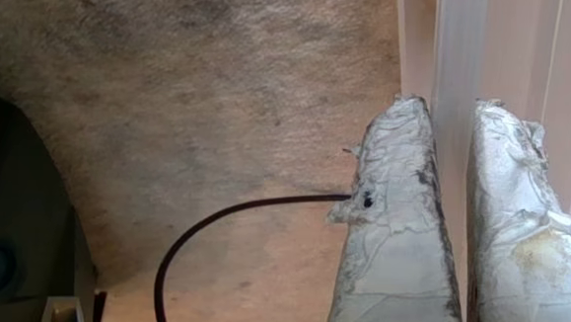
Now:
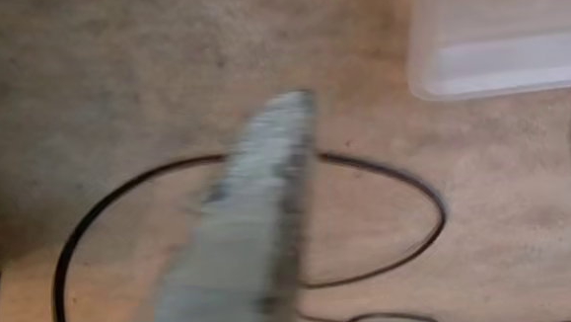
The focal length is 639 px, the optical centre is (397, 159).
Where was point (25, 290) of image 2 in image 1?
out of view
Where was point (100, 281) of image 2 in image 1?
[183, 315]
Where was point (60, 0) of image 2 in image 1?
[162, 79]
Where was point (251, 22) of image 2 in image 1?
[299, 90]
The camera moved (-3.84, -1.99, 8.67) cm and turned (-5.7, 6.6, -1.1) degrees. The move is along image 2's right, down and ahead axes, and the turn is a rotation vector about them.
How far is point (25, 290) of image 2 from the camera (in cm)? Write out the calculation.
In image 1: out of view, so can't triangulate
Depth by eye ≈ 67.6 cm
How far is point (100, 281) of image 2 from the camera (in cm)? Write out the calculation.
In image 1: (183, 315)
Lens distortion: small
Corrected for the turn = (183, 315) rotated by (5.7, -6.6, 1.1) degrees = (100, 250)
Parallax in y = 250 - 281 = -31 px
Pixels from centre = 250 - 159 = 91 px
Depth = (focal length * move down - pixels from centre * move ahead) / parallax = (639 * (-1.99) - 91 * 8.67) / (-31) = (-1271.61 - 788.97) / (-31) = -2060.58 / (-31) = 66.5 cm
